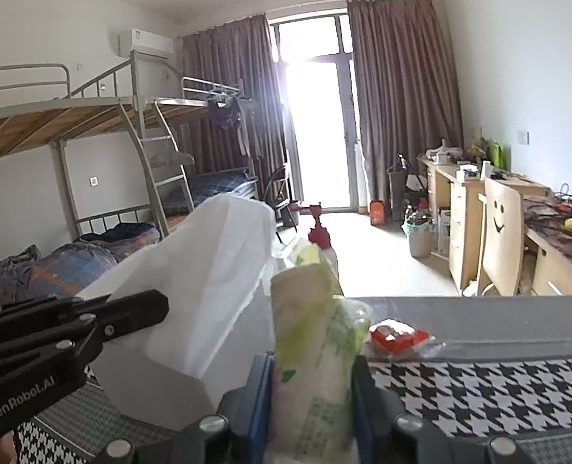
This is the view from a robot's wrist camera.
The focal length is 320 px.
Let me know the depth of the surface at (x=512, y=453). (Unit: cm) 4.9 centimetres.
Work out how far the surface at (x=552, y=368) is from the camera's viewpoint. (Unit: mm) 264 millimetres.
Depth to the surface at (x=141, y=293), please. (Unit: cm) 15.6 centimetres.
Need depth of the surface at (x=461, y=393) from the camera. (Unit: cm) 27.5 centimetres.
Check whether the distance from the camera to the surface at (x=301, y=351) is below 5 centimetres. No.
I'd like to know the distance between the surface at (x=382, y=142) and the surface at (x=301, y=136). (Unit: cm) 99.7 centimetres.
